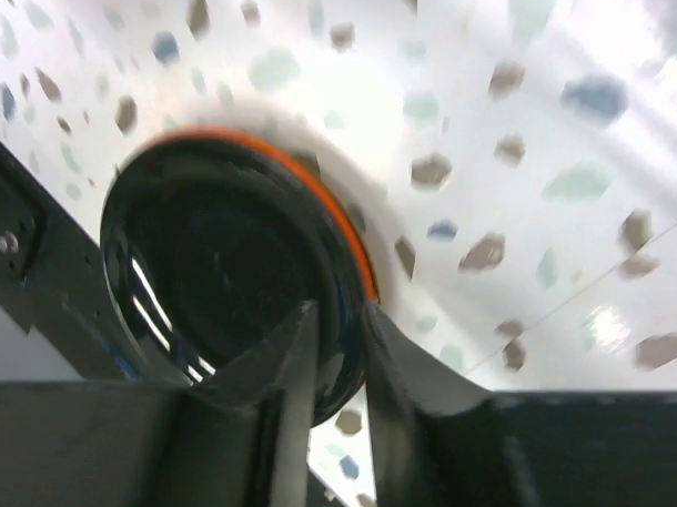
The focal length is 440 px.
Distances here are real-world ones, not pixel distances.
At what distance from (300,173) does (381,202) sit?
0.037m

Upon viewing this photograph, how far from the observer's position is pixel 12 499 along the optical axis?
29 millimetres

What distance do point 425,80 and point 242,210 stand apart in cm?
9.5

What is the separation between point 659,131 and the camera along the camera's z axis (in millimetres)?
138

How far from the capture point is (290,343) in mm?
103

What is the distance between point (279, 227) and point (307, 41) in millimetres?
78

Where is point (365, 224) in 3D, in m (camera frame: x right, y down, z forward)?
(0.012, -0.013, 0.193)

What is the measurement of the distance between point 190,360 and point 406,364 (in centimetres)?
18.6

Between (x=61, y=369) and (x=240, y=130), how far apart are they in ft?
0.850

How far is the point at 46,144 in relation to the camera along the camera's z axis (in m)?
0.269

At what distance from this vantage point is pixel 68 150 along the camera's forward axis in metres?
0.262

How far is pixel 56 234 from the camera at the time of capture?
0.289m

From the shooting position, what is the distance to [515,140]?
0.516ft

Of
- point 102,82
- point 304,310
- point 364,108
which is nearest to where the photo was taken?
point 304,310

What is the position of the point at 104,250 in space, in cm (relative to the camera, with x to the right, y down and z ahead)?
(-12.4, -0.2, 23.1)

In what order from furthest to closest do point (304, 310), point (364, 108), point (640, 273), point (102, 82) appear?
point (102, 82) → point (364, 108) → point (640, 273) → point (304, 310)

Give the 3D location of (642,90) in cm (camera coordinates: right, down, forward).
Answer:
(9.7, -5.2, 13.7)

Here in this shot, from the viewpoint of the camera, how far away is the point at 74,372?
0.328 meters

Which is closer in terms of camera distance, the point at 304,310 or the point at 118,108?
the point at 304,310

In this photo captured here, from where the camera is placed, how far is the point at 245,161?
0.178 metres

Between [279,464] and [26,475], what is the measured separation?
0.187 ft

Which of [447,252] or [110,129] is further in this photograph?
[110,129]

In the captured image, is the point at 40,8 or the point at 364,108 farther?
the point at 40,8
